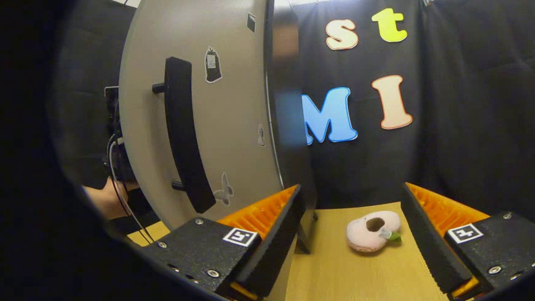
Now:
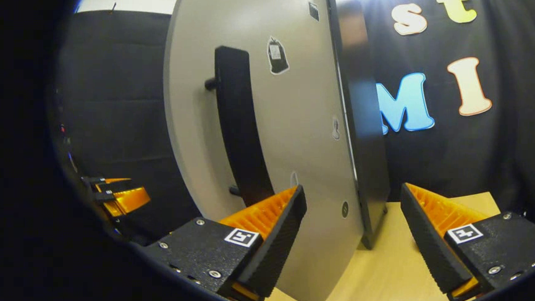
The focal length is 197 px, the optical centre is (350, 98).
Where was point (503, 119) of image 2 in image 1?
[423, 133]
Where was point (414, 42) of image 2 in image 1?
[343, 58]
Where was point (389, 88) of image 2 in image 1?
[315, 100]
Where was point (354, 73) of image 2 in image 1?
[281, 83]
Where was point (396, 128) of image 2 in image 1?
[321, 139]
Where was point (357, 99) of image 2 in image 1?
[281, 108]
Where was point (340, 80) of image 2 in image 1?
[267, 90]
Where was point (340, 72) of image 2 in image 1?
[267, 82]
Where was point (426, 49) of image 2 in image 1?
[354, 65]
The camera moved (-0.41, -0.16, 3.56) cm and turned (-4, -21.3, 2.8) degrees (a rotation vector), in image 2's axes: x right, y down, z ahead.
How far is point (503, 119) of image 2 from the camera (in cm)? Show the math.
Same point in image 1: (423, 133)
Lens distortion: too large to triangulate
Depth ≈ 65.7 cm
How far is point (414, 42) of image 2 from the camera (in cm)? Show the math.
Same point in image 1: (343, 58)
Lens distortion: too large to triangulate
Depth ≈ 89.0 cm
